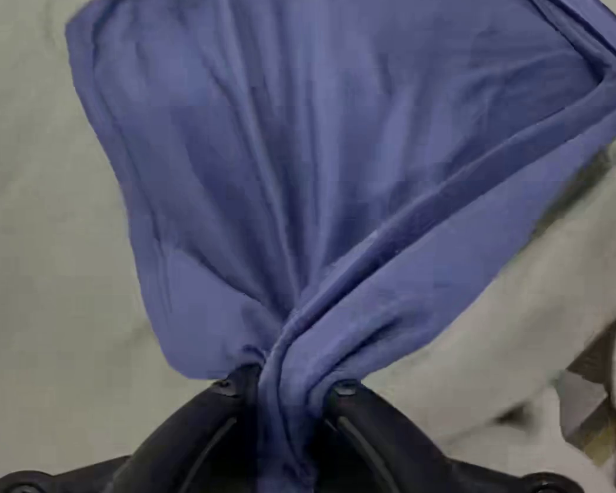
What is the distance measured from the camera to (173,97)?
15.9 cm

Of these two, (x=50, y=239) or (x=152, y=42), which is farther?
(x=50, y=239)

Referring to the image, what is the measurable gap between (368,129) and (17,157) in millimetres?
262

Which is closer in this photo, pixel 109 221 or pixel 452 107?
pixel 452 107

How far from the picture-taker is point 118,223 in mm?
191

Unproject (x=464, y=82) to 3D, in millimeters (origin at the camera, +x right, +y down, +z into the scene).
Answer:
(88, -88, 158)

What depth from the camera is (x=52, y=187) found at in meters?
0.189

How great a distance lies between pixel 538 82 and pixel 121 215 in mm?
278

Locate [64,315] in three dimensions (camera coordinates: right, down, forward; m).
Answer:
(-0.161, 0.050, 0.182)

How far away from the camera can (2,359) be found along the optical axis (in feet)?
0.587

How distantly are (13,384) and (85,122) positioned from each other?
8.47 inches

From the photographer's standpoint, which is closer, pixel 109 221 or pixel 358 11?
pixel 358 11

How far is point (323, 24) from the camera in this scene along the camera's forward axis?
0.158 metres

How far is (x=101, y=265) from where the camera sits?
7.33 inches

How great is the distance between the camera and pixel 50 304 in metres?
0.181

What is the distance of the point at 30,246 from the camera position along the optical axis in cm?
18.3

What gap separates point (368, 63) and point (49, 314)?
255 mm

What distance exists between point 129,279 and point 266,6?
0.185 metres

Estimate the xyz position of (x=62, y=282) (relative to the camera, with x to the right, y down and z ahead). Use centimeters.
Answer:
(-16.2, 2.7, 18.2)

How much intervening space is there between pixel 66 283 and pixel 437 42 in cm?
27.6

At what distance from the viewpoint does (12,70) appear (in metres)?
0.206
